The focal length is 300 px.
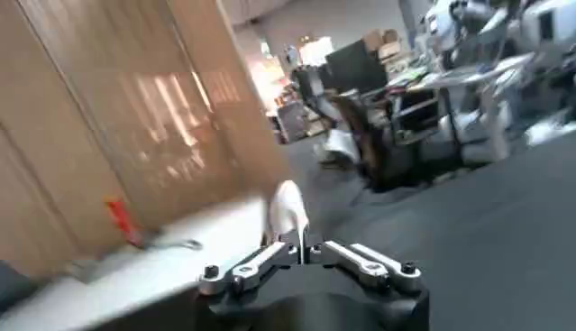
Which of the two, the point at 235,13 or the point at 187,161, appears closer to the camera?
the point at 187,161

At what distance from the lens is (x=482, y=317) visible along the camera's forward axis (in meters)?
0.345

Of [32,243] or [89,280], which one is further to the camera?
[32,243]

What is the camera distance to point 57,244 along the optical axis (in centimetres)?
145.1

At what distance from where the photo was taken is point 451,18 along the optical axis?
272.1 cm

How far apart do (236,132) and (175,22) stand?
20.73 inches

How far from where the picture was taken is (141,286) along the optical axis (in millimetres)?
816

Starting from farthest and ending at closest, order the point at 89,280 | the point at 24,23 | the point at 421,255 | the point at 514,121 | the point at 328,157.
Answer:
1. the point at 328,157
2. the point at 514,121
3. the point at 24,23
4. the point at 89,280
5. the point at 421,255

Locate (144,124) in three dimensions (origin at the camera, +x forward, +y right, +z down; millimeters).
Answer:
(1333, -647, -183)

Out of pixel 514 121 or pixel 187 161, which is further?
pixel 514 121

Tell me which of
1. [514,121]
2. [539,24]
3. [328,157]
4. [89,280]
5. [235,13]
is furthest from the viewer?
[235,13]

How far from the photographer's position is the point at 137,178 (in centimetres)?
138.1

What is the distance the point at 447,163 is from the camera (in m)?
1.680

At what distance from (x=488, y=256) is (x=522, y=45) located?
197.7 centimetres

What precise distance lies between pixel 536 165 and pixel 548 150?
67mm

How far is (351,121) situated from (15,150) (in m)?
1.737

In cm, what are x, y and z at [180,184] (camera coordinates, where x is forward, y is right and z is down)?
(138.3, -50.1, 8.8)

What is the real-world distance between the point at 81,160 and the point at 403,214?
1.415 m

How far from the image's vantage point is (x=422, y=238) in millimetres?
516

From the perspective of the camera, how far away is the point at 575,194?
0.466 metres

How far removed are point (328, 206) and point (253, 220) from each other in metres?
1.998

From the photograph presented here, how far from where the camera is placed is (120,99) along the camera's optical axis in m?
1.304

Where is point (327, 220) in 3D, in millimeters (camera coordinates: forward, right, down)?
(2615, 348, 483)
